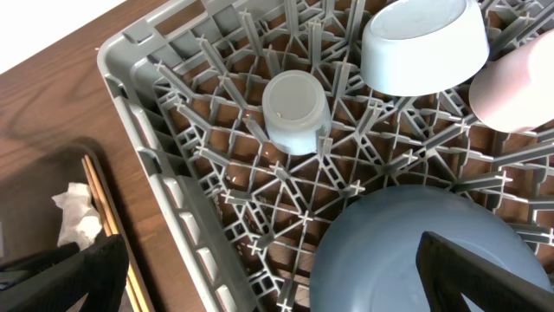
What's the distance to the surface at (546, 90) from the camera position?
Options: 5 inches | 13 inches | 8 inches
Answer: 8 inches
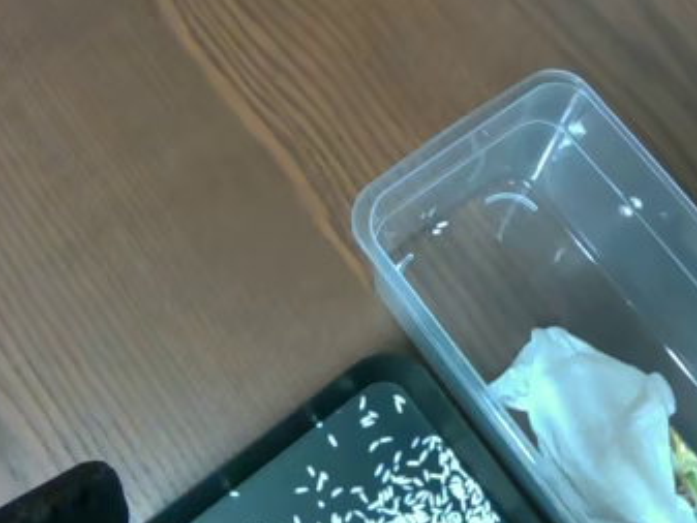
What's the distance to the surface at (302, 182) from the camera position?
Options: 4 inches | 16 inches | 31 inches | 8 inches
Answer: 16 inches
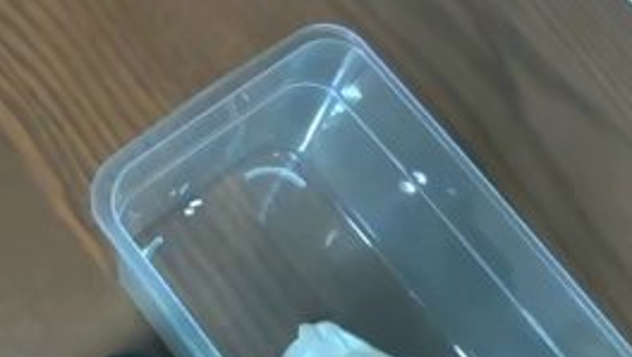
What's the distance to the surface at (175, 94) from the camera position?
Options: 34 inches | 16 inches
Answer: 16 inches
